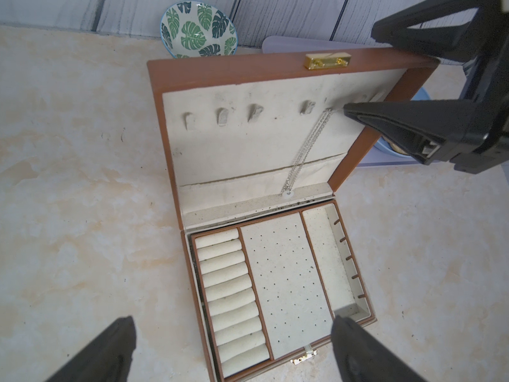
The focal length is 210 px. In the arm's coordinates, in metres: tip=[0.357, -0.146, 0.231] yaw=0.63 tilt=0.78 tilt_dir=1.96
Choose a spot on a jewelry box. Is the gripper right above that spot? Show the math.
Jewelry box: pixel (244, 67)
Where the gripper would land: (196, 290)
Offset right in the image ~ 0.011 m
Offset up in the image ~ 0.133 m
Image right, in the arm's axes = (cos(yaw), sin(yaw)) = (cos(0.63), sin(0.63)) = (0.808, 0.589)
Image up, in the arm's axes = (-sin(yaw), cos(yaw)) = (-0.589, 0.808)
Move = offset right * image right + offset up * image up = 0.011 * (0.808, 0.589) + 0.133 * (-0.589, 0.808) = (-0.069, 0.114) m
Goal = tip + move = (0.357, -0.146) + (-0.069, 0.114) = (0.288, -0.032) m
Distance to move = sqrt((-0.069)**2 + 0.114**2) = 0.133 m
Lined up (within 0.02 m)? 0.133 >= 0.02, so no
